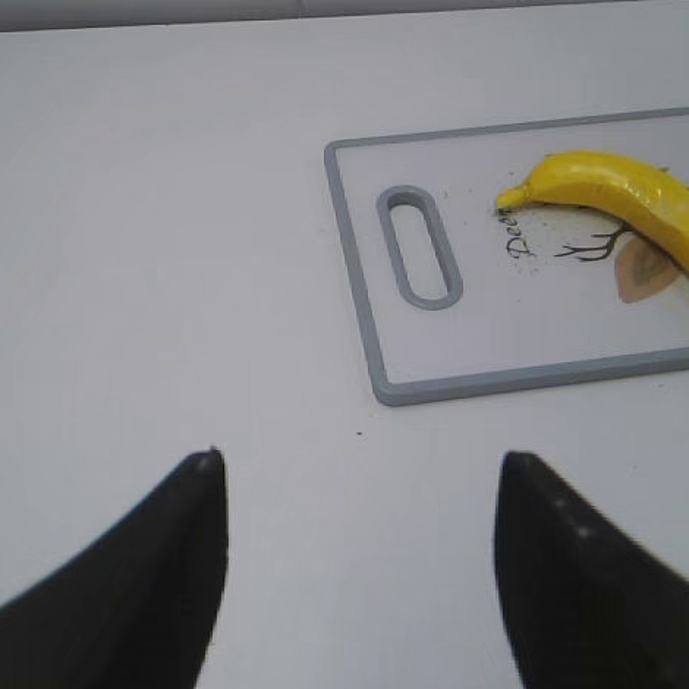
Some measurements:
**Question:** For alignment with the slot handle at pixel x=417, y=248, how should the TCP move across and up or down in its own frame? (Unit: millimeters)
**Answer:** 41 mm right, 50 mm down

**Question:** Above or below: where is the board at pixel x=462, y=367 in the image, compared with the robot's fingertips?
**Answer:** above

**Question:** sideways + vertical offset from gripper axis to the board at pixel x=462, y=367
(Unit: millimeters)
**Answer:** 61 mm right, 97 mm down

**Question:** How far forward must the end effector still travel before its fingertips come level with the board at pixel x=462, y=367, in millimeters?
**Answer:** 269 mm

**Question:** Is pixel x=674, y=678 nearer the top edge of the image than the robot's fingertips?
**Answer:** no

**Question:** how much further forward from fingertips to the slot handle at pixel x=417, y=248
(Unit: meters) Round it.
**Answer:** 0.35 m

